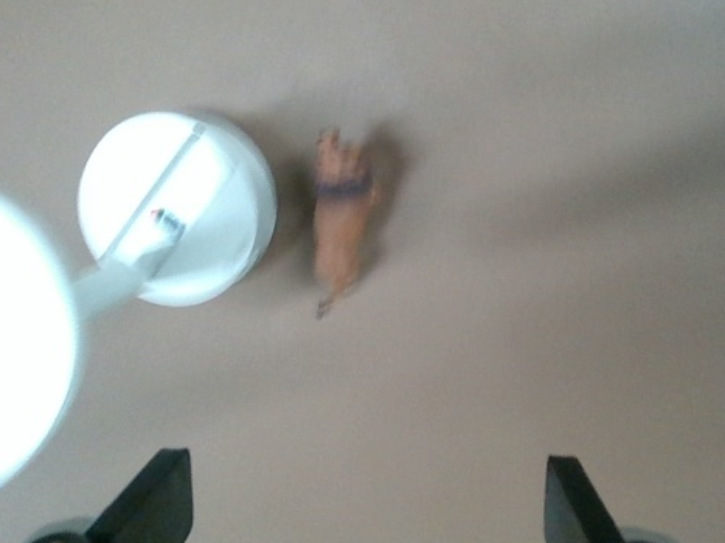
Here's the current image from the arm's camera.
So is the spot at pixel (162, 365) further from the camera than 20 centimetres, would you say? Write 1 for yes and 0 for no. 1
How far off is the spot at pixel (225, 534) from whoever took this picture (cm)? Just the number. 49.5
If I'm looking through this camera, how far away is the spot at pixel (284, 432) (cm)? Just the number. 45.7
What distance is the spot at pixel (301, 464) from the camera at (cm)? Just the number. 46.3
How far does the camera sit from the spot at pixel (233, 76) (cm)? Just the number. 38.8
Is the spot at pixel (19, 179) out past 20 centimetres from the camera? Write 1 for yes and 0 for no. 1
